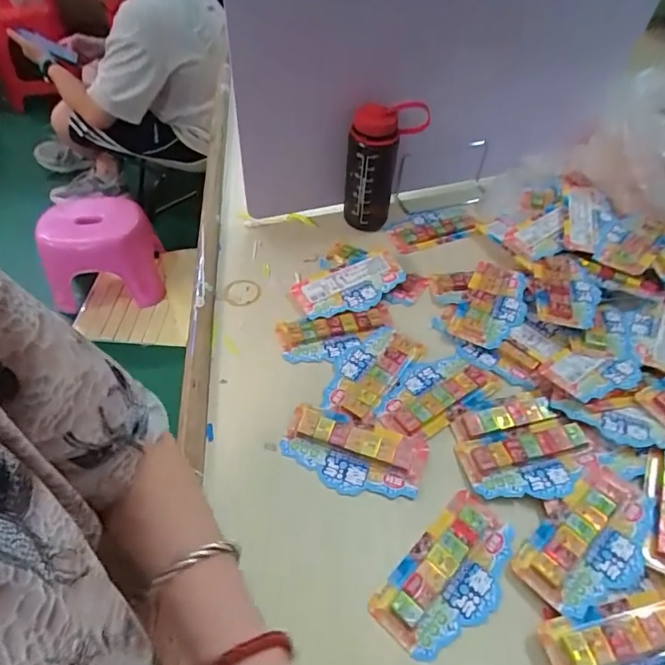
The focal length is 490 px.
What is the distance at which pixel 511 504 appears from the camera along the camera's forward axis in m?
0.471

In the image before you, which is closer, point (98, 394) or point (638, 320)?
point (98, 394)

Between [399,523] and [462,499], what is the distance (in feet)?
0.247

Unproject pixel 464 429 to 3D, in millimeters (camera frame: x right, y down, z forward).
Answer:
(140, 103, 523)

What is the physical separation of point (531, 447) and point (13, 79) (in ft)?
8.922

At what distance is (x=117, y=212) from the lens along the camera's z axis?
140.5 cm

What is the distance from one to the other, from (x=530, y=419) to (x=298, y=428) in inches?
9.81

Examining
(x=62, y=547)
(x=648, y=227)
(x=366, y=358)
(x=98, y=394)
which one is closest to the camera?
(x=62, y=547)

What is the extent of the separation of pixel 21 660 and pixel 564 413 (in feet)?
1.648

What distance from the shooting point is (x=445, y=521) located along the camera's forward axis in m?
0.463

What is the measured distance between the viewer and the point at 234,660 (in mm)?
266

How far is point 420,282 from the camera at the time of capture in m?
0.663

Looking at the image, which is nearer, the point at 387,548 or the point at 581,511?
the point at 581,511

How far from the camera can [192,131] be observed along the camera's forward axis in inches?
59.86

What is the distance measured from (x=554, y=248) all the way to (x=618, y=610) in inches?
17.28

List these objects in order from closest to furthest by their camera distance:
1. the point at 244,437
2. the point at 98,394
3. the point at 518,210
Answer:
1. the point at 98,394
2. the point at 244,437
3. the point at 518,210

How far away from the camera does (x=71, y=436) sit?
262mm

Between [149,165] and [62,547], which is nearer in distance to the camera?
[62,547]

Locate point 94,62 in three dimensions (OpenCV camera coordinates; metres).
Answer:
(-0.755, -0.855, 1.561)

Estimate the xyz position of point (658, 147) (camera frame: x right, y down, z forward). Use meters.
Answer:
(0.457, -0.259, 0.690)

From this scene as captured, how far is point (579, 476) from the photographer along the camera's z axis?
0.480 meters

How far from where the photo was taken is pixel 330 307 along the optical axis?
624 mm

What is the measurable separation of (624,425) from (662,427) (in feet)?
0.116
